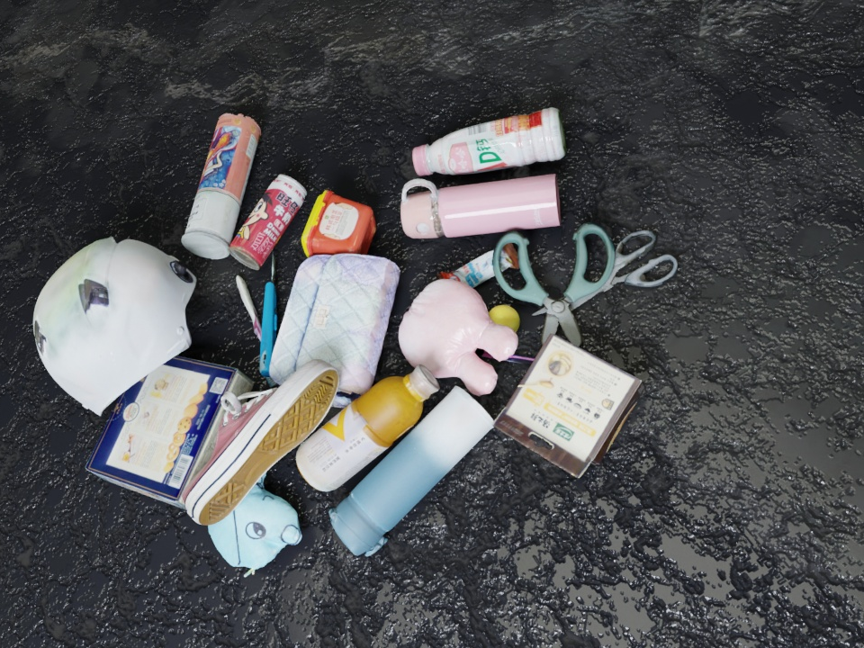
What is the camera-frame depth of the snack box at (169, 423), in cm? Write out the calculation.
Edges: (206, 362), (130, 490)
Actual size parallel to the image plane: about 19.3 cm
Apparent size = sqrt((206 - 130)^2 + (490 - 362)^2) = 149 px
Focal length: about 830 px
Depth = focal length * actual size / apparent size = 830 * 19.3 / 149 = 107.5 cm
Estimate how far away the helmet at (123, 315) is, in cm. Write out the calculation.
Edges: (46, 371), (185, 266)
Actual size parallel to the image plane: about 23.3 cm
Apparent size = sqrt((185 - 46)^2 + (371 - 266)^2) = 174 px
Depth = focal length * actual size / apparent size = 830 * 23.3 / 174 = 111.1 cm
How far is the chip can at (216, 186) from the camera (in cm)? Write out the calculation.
Edges: (240, 114), (203, 258)
Actual size parallel to the image plane: about 22.0 cm
Apparent size = sqrt((240 - 203)^2 + (258 - 114)^2) = 149 px
Depth = focal length * actual size / apparent size = 830 * 22.0 / 149 = 122.6 cm
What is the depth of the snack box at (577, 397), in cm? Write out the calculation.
Edges: (603, 359), (542, 457)
Actual size parallel to the image plane: about 12.8 cm
Apparent size = sqrt((603 - 542)^2 + (457 - 359)^2) = 115 px
Depth = focal length * actual size / apparent size = 830 * 12.8 / 115 = 92.4 cm
